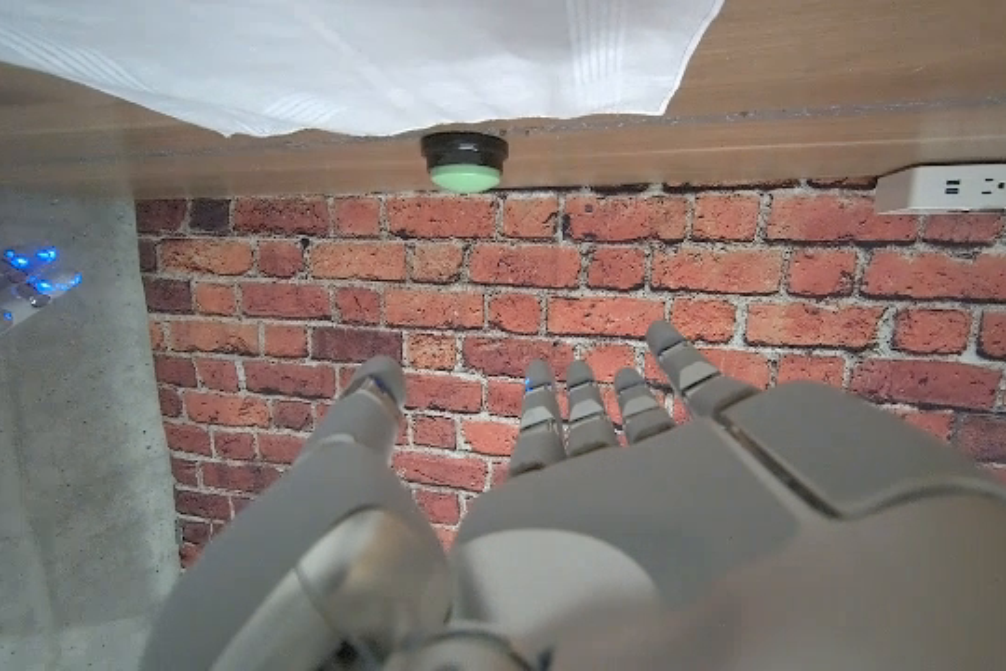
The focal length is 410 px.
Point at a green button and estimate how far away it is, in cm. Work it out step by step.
Position in the image: (461, 178)
Edge pixels: (433, 178), (500, 178)
Size in the image = 500 - 433 = 67 px
Real size ~ 6.7 cm
Distance from the camera = focal length * real size / size in the image = 410 * 6.7 / 67 = 41.0 cm
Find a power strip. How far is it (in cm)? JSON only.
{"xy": [969, 187], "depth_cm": 46.9}
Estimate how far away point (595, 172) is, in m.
0.53
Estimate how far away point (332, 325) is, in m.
0.75
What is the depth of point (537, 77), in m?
0.26
